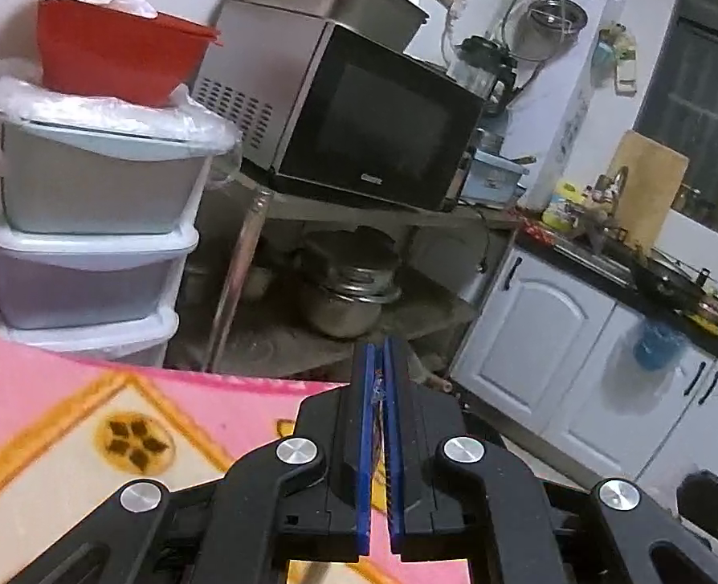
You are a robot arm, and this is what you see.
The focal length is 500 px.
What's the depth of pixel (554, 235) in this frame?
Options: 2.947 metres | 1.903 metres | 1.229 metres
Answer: 1.903 metres
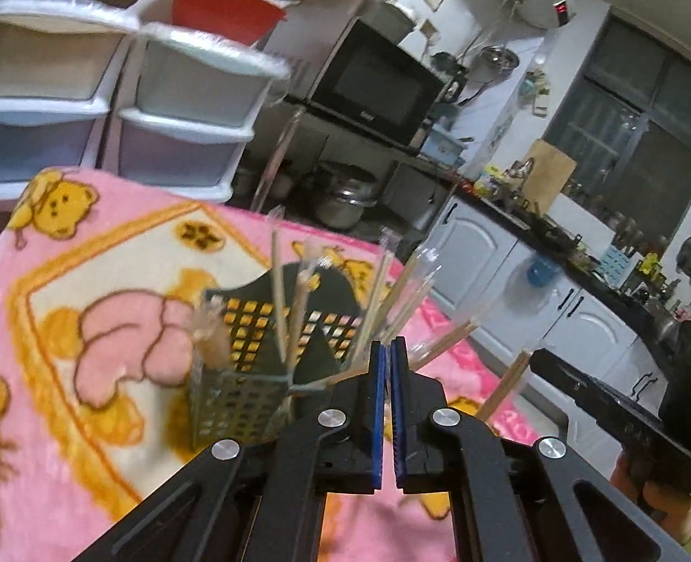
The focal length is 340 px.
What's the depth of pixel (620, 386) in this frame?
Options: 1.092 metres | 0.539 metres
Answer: 1.092 metres
